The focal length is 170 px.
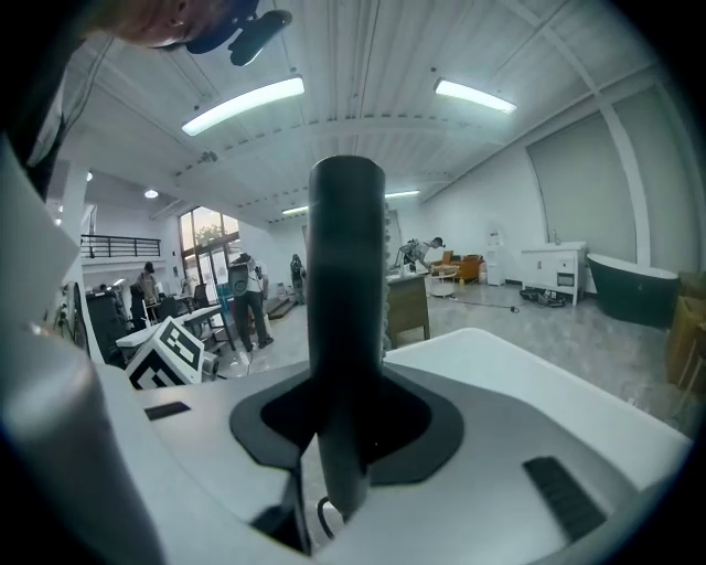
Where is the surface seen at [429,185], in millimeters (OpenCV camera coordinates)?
(2179, -2714, 4163)

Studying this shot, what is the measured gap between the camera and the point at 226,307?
16.025ft

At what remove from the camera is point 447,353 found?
766mm

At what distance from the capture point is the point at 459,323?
195.9 cm

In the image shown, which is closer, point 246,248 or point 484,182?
point 484,182

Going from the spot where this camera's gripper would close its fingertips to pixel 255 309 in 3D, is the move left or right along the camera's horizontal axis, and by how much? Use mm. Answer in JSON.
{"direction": "left", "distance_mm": 1548}

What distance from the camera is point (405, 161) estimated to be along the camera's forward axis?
2989mm

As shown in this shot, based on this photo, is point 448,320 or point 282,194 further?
point 282,194

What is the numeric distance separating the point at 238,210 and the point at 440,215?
5.74 m

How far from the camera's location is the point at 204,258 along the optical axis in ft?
18.75

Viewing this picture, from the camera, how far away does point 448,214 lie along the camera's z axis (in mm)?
4280

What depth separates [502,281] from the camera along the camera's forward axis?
286.7cm

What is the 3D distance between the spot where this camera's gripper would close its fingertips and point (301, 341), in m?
2.59

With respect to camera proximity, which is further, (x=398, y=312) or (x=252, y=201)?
(x=252, y=201)

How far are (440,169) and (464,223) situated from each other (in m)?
1.50

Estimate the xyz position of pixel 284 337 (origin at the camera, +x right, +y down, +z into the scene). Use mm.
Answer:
(-1190, 968, 2675)

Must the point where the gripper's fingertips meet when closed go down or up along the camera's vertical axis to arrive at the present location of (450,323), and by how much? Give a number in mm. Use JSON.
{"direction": "down", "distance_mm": 525}

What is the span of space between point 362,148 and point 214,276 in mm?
7186

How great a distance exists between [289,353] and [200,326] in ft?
4.76

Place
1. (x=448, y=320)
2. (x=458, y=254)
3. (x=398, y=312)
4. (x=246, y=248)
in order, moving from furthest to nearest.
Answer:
1. (x=246, y=248)
2. (x=458, y=254)
3. (x=448, y=320)
4. (x=398, y=312)

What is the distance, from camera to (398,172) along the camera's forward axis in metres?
3.48

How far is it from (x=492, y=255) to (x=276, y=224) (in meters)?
6.43

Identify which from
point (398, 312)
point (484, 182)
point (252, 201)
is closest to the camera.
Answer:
point (398, 312)

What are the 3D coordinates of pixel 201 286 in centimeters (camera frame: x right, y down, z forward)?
(-406.0, 14.7, 355.8)

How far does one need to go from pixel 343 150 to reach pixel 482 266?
3.75 m

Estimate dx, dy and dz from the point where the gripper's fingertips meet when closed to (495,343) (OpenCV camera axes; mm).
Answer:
(682, 245, 516)

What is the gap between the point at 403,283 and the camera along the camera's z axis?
1.67 meters
